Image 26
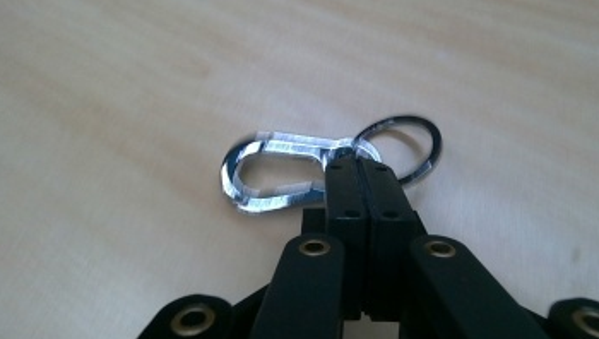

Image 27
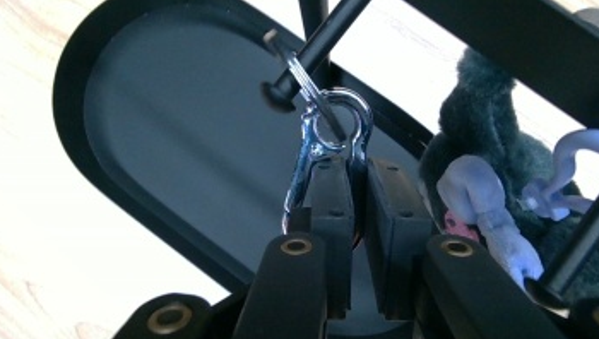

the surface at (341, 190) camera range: 90 mm
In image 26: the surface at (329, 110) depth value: 138 mm
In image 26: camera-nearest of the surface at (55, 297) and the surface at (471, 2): the surface at (55, 297)
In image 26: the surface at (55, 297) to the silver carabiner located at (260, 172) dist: 76 mm
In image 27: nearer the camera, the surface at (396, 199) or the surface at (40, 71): the surface at (396, 199)
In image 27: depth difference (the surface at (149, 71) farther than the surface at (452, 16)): 192 mm
